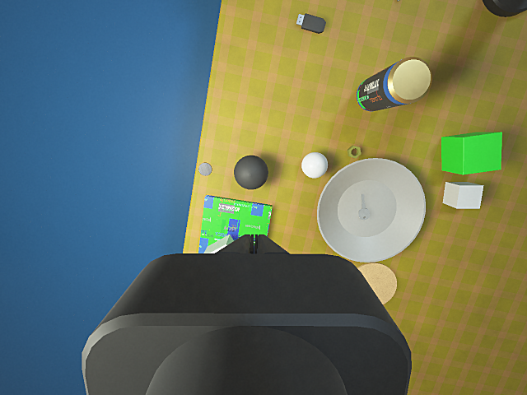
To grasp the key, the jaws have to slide right.
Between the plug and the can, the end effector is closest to the can.
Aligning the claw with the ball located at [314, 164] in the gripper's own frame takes 9.1 centimetres to the right and 0.6 centimetres up.
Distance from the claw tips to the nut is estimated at 37.2 centimetres.
